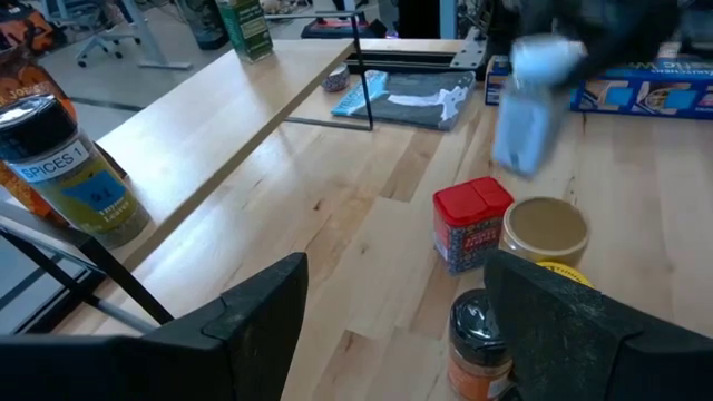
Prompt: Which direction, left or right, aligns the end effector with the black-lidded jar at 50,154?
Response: Left.

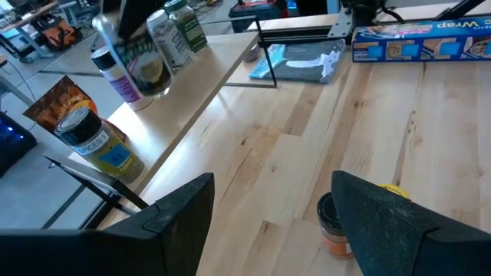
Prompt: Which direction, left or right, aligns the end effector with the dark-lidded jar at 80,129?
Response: Left.

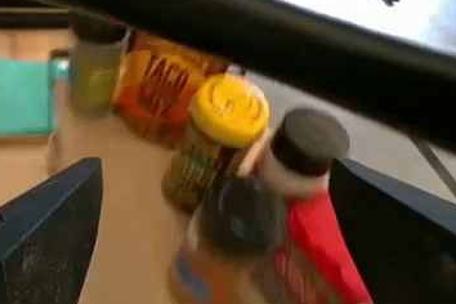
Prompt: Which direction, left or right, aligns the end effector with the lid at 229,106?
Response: Right.

